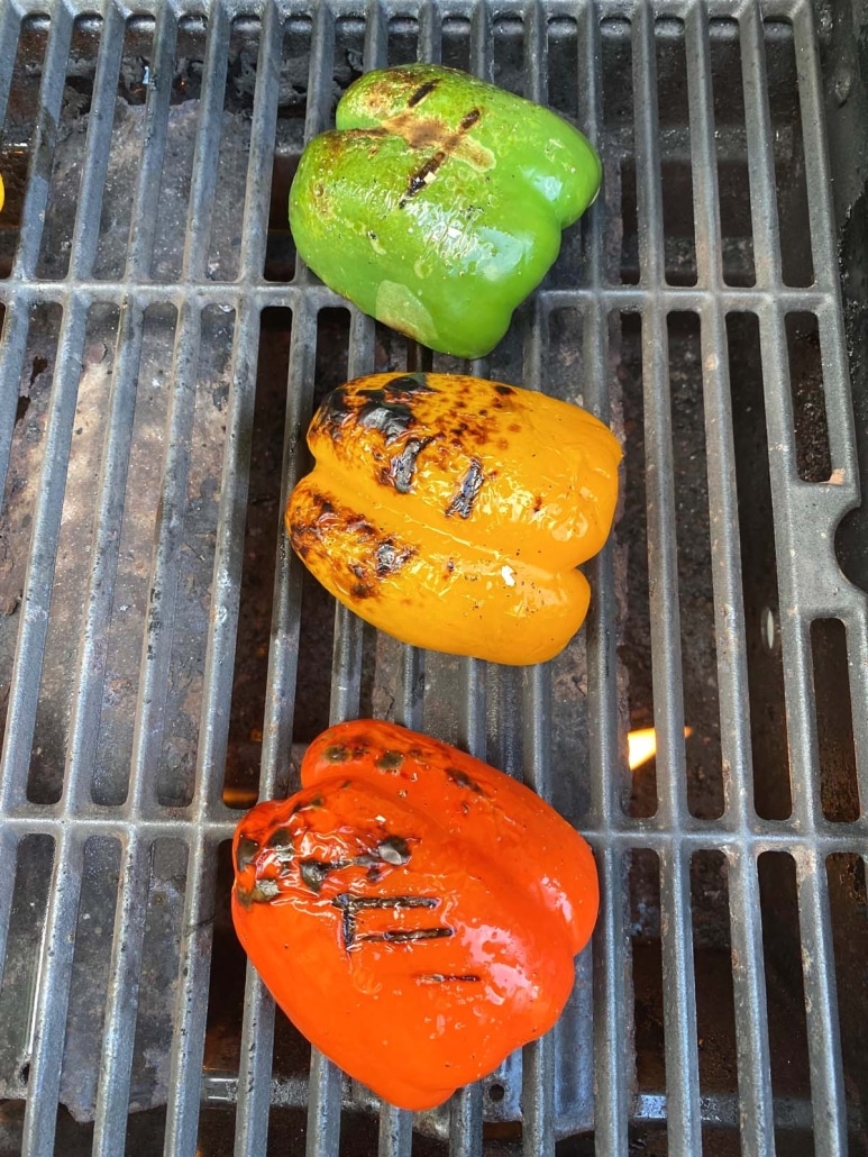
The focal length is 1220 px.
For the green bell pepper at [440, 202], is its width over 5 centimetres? Yep
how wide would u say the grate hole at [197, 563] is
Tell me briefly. roughly 1.0 centimetres
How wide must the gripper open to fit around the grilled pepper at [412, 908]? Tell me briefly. Close to 8.4 centimetres.
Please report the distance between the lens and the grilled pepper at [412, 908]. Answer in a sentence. Its depth is about 28.2 centimetres.
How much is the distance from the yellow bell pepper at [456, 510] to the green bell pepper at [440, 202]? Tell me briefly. Best guess: 8.2 centimetres.
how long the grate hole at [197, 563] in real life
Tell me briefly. close to 15.5 centimetres
